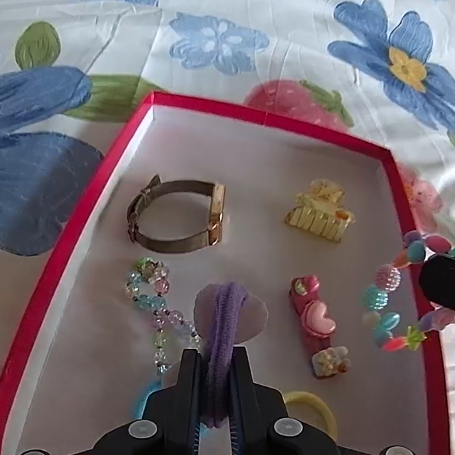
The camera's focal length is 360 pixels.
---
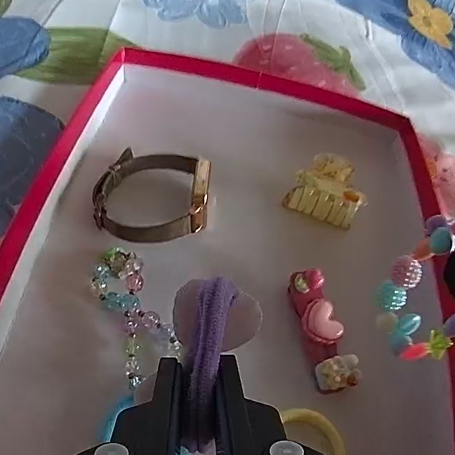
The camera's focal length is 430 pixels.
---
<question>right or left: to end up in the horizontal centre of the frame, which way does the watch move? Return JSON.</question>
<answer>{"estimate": "right"}</answer>
